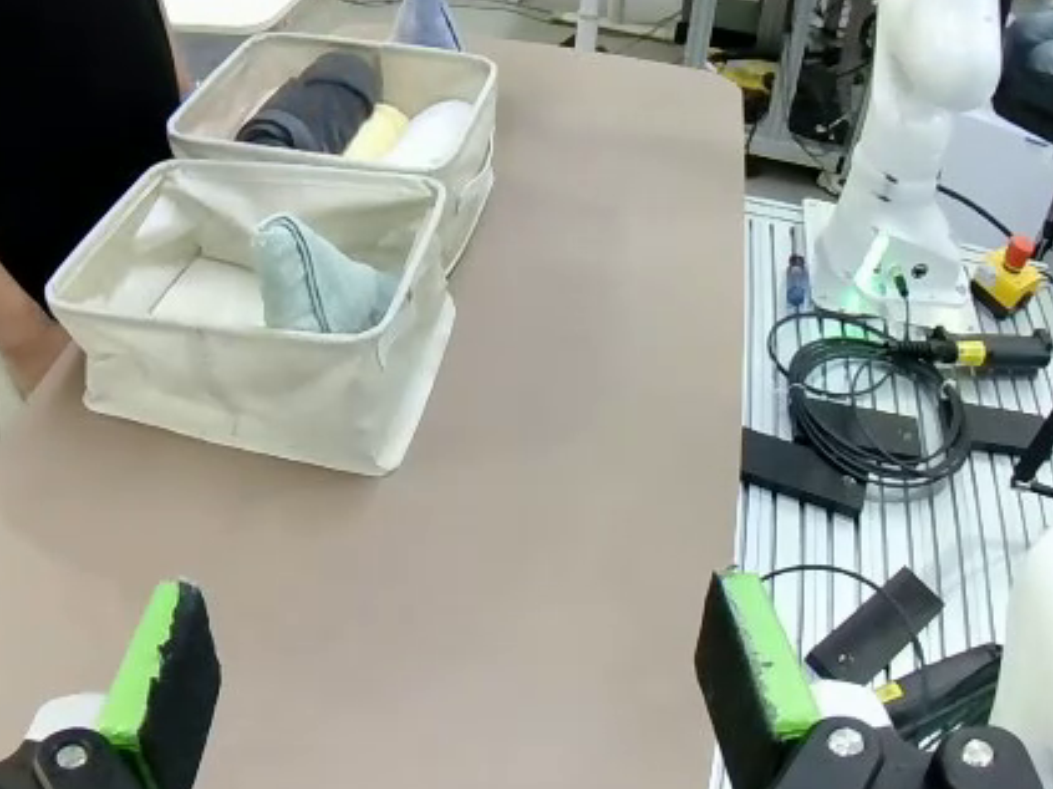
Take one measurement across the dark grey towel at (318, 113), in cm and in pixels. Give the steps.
True size ≈ 8.5 cm
Edge pixels: (286, 84), (350, 143)
Size in pixels = √((350 - 286)² + (143 - 84)²) = 87 px
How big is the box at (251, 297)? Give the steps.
True size ≈ 32.7 cm
Edge pixels: (68, 261), (449, 337)
Size in pixels = √((449 - 68)² + (337 - 261)²) = 389 px
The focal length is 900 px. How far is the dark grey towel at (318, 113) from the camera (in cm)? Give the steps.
Depth = focal length × true size / size in pixels = 900 × 8.5 / 87 = 87.9 cm
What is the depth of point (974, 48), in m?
0.797
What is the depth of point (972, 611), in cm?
74.6
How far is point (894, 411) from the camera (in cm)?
92.4
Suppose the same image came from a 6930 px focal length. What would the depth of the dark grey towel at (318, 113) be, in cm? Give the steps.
Depth = focal length × true size / size in pixels = 6930 × 8.5 / 87 = 677.1 cm
